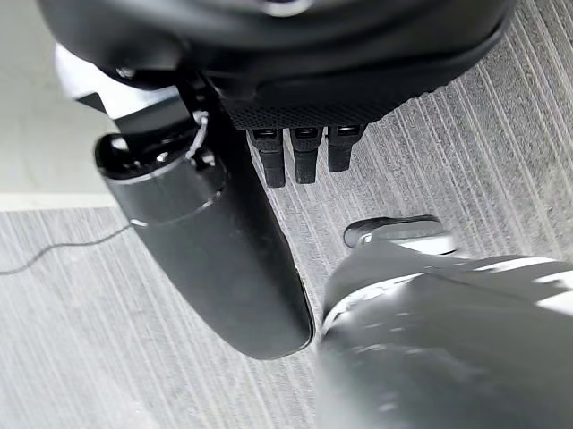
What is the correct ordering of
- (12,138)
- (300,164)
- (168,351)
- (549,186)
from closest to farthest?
1. (300,164)
2. (12,138)
3. (549,186)
4. (168,351)

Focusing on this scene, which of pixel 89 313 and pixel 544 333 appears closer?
pixel 544 333

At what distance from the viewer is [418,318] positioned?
105 mm

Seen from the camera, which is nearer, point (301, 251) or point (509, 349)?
point (509, 349)

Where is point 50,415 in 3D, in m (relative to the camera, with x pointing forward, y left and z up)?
(0.990, 0.885, -0.726)

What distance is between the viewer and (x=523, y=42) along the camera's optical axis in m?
0.486

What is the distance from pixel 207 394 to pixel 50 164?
0.685 meters

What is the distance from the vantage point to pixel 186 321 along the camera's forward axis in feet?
2.455

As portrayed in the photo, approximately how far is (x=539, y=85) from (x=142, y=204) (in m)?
0.699

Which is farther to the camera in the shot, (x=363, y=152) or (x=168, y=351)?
(x=168, y=351)

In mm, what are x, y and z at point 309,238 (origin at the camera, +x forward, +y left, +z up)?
(627, -55, -36)

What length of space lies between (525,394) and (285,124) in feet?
0.311

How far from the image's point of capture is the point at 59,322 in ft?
3.029

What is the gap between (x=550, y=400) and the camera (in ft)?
0.207

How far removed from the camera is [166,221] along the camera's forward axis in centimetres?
6.4

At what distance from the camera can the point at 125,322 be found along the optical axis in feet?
2.687

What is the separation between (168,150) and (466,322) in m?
0.111

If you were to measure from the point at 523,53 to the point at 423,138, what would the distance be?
22.3 cm

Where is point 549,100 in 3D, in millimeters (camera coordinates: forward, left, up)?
(483, -481, 224)

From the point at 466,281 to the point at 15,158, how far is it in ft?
1.646

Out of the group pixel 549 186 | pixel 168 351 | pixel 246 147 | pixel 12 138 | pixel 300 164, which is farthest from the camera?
pixel 168 351

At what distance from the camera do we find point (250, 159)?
0.239ft

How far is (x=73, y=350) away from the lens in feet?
2.991
